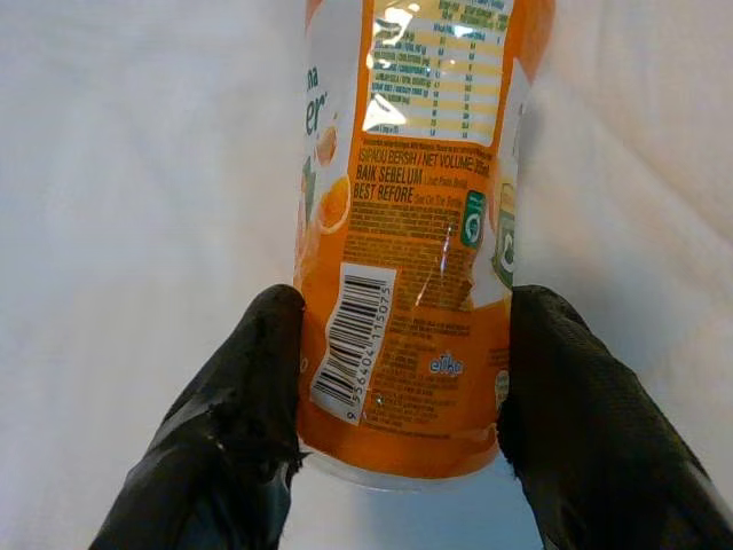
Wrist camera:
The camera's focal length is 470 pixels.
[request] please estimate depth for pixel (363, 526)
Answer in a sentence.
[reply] Pixel (363, 526) sits 10.8 centimeters from the camera.
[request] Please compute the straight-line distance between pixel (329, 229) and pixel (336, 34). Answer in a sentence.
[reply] The actual distance between pixel (329, 229) and pixel (336, 34) is close to 3.7 centimeters.
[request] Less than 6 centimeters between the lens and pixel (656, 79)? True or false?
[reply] false
